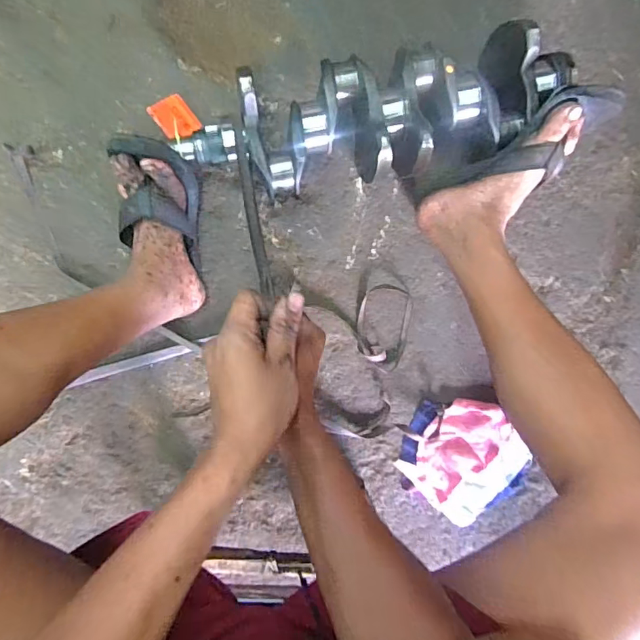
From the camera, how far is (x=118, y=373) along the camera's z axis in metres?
0.702

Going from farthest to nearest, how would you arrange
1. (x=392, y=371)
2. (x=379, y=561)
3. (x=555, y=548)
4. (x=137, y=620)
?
(x=392, y=371)
(x=555, y=548)
(x=379, y=561)
(x=137, y=620)

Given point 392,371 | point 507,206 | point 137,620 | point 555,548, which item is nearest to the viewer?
point 137,620

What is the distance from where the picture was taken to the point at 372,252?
737 millimetres

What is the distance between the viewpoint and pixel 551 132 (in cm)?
60.1

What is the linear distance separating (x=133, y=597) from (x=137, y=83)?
632 mm

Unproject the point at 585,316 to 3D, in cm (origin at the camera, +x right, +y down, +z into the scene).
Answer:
(44.3, -0.7, 82.3)

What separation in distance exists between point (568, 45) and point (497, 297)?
0.439 metres

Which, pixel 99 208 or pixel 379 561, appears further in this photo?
pixel 99 208

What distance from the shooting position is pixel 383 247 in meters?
0.739

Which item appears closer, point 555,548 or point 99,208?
point 555,548

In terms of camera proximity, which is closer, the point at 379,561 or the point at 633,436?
the point at 379,561

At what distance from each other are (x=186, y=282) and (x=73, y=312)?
0.174 metres

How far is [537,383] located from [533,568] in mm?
184

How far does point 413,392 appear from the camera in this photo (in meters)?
0.787

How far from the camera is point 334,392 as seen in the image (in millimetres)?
763

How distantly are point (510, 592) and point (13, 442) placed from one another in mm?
693

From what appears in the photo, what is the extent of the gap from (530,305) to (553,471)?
0.192m

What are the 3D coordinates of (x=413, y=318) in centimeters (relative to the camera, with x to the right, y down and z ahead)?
(14.6, -0.3, 76.5)

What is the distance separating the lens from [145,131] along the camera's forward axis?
26.16 inches

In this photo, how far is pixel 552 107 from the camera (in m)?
0.596

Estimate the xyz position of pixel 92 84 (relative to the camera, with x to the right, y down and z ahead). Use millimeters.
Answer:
(-317, -327, 641)

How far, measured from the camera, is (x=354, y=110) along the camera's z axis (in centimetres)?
67.8
